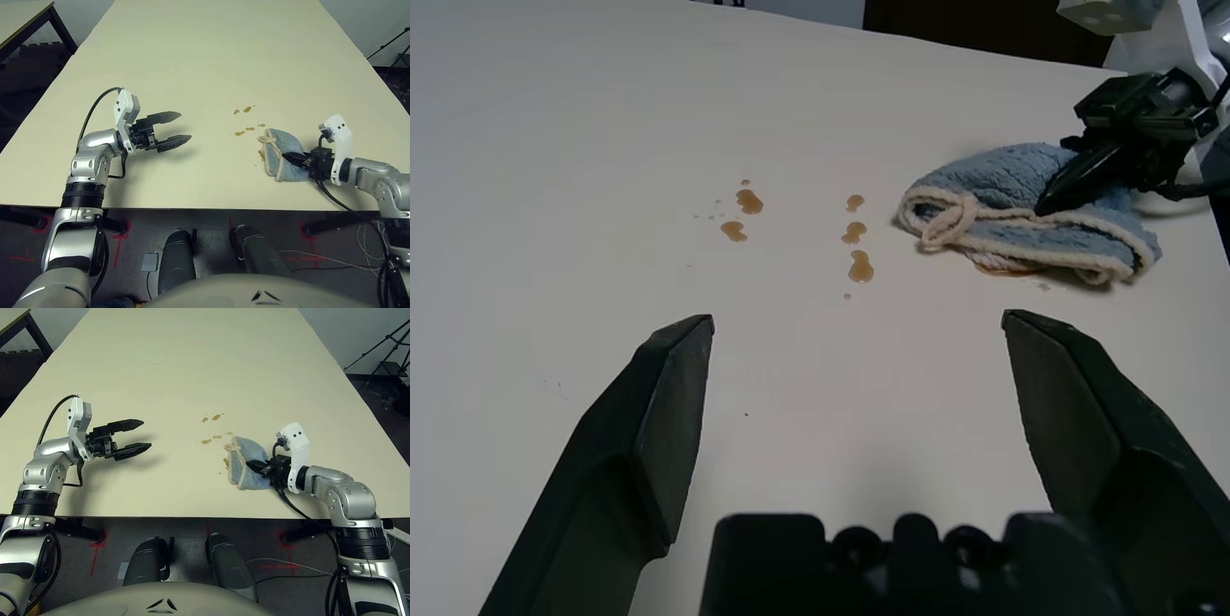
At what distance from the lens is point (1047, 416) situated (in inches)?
3.92

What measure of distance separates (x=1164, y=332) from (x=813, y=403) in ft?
0.652

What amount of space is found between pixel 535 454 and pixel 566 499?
0.457ft

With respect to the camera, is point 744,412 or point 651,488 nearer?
point 651,488

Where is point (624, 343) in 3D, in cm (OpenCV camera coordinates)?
(-9.1, 1.5, 23.6)

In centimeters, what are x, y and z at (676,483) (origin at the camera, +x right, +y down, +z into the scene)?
(-2.7, 3.2, 9.4)

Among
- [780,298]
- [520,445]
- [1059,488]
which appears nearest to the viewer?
[1059,488]

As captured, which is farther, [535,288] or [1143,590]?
[535,288]

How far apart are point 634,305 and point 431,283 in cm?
10.5

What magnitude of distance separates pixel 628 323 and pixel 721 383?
0.061 m

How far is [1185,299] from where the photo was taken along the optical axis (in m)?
0.297

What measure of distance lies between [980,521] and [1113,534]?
0.110 metres

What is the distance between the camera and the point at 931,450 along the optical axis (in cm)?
20.4

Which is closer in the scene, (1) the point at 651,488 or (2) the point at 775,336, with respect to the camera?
(1) the point at 651,488

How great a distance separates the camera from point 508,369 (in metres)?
0.218

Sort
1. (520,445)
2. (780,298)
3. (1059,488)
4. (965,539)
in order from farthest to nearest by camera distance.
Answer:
1. (780,298)
2. (520,445)
3. (1059,488)
4. (965,539)

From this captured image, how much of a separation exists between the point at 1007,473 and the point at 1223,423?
0.365 ft

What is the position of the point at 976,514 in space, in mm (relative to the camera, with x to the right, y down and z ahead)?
(57, 75, 183)

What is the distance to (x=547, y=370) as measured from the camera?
0.220 m

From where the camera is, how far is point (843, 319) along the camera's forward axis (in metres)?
0.262

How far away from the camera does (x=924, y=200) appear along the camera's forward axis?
0.338 metres

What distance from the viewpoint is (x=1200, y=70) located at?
0.305 meters

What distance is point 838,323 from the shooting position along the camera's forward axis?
0.259 m
